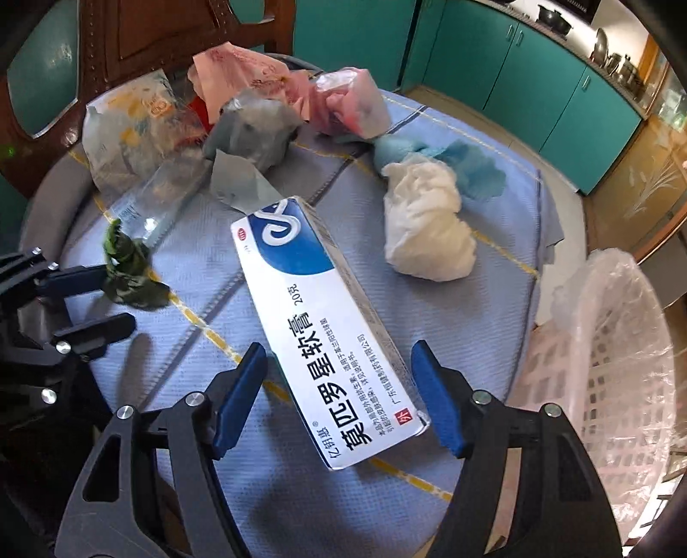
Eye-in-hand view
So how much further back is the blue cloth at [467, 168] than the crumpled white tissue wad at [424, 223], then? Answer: 36mm
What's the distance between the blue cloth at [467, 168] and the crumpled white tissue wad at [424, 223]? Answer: 76mm
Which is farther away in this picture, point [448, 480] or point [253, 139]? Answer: point [253, 139]
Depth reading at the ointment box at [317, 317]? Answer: 107mm
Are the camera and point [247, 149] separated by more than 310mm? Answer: no
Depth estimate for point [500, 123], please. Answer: 1174mm
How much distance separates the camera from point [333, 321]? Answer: 105mm
